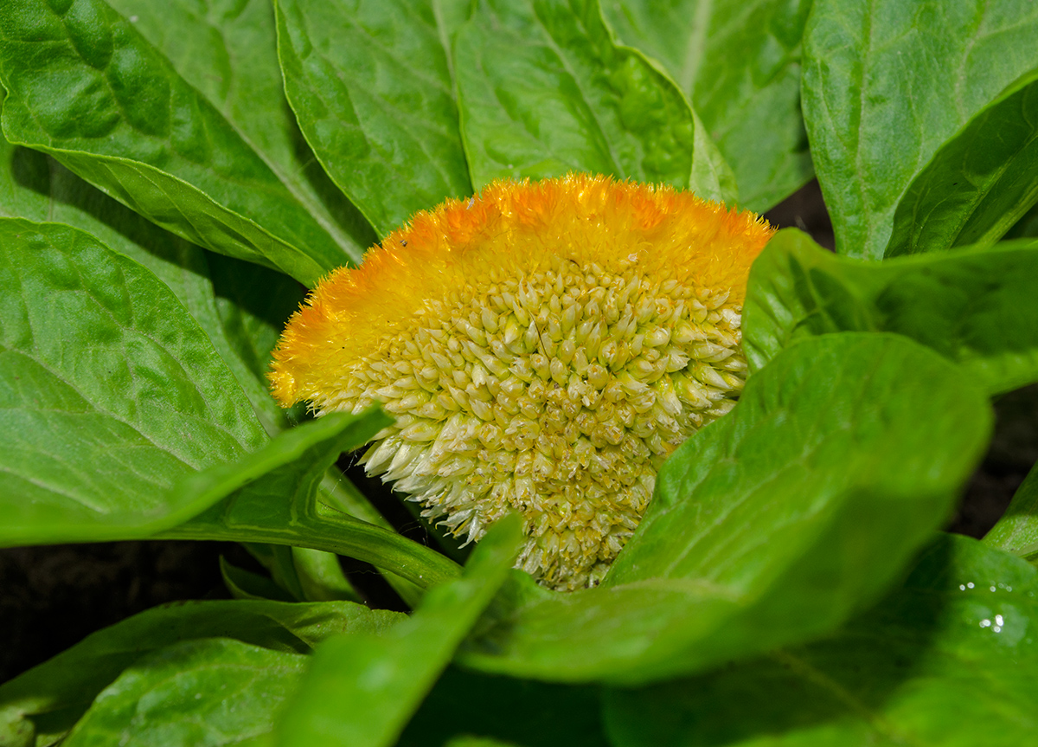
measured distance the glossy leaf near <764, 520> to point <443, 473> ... 6 cm
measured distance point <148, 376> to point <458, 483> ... 5 cm
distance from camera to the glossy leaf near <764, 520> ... 16 cm
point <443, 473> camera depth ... 20 cm
